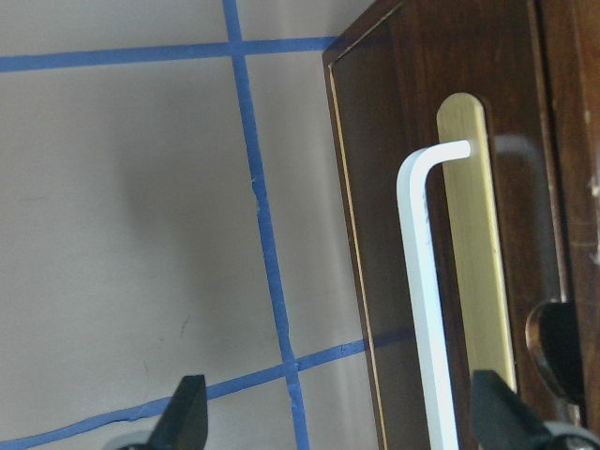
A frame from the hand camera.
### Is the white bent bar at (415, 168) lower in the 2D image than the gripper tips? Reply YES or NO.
NO.

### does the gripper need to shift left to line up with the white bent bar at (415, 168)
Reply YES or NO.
NO.

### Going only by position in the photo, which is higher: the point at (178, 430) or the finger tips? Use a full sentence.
The finger tips are higher in the photo.

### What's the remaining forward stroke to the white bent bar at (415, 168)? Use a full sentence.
To be level with the white bent bar at (415, 168), the gripper must still advance 2.8cm.

